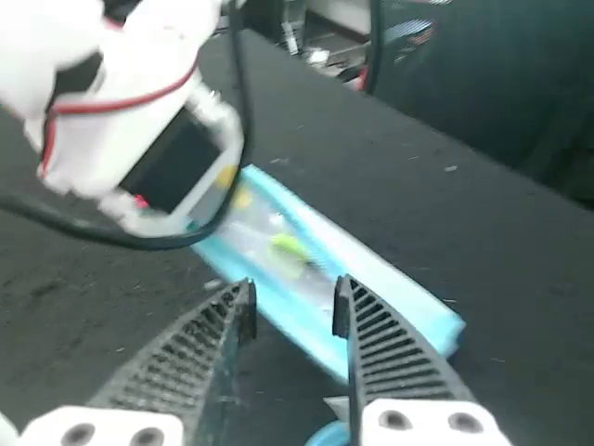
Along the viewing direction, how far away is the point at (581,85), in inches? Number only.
23.1
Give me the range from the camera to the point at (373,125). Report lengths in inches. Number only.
19.1
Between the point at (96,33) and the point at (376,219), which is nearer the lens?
point at (96,33)
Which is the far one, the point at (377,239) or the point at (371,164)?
point at (371,164)
